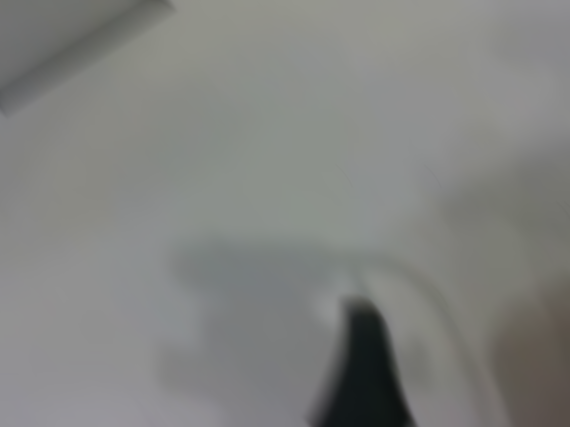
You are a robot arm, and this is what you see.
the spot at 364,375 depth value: 95 millimetres
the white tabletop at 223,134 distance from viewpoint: 335 millimetres
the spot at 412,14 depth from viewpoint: 347 millimetres
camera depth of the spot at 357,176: 325 millimetres
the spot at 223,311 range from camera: 308 millimetres
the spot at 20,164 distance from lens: 341 millimetres
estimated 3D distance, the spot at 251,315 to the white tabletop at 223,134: 112 millimetres
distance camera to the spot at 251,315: 306 millimetres
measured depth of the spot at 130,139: 338 millimetres
